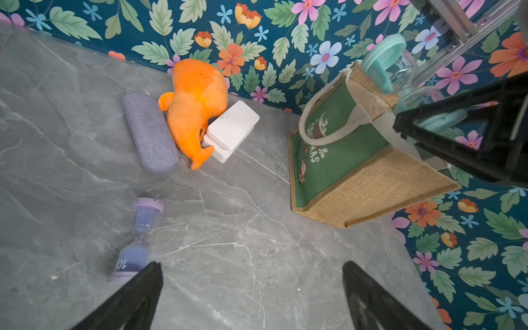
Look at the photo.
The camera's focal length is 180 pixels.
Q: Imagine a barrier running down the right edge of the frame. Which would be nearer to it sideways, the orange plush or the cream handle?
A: The cream handle
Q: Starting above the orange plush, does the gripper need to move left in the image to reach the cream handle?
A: No
